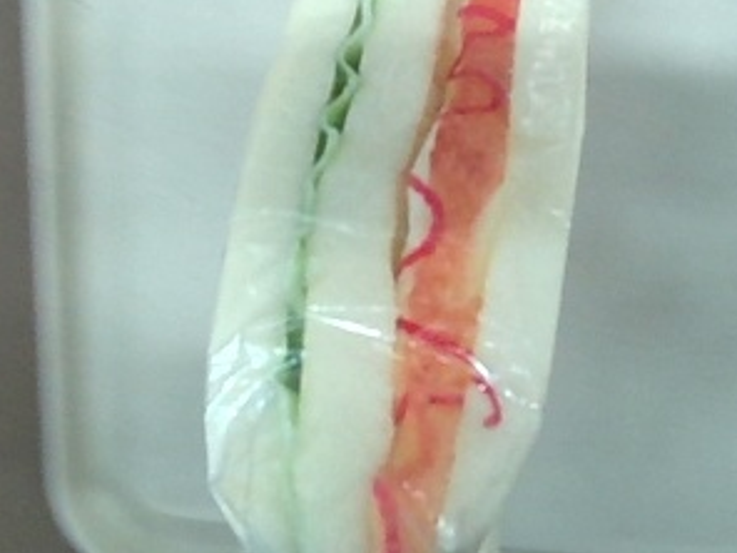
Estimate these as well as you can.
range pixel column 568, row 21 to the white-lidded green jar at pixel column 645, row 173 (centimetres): Not visible.
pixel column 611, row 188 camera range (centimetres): 23.6
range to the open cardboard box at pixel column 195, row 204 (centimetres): Not in the image.
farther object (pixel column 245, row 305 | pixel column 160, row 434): pixel column 160, row 434
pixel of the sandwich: column 399, row 320
